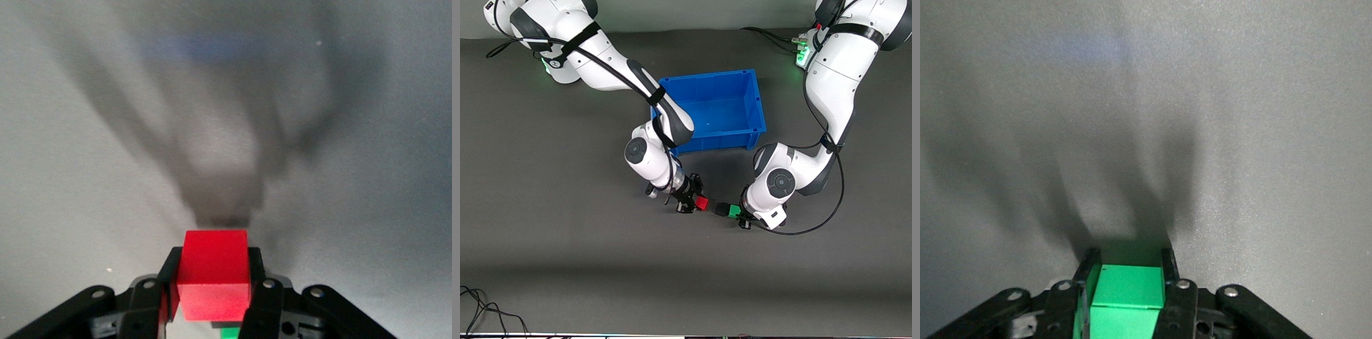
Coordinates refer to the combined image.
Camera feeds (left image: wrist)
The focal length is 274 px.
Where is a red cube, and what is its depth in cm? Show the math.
Pixel: (213, 266)
Edges: (213, 230), (213, 321)
Apparent span = 321 - 230 = 91 px
Actual span ≈ 4.6 cm
Depth = focal length * actual span / apparent span = 274 * 4.6 / 91 = 13.9 cm
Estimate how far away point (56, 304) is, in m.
0.25
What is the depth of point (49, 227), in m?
0.18
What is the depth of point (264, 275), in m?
0.13
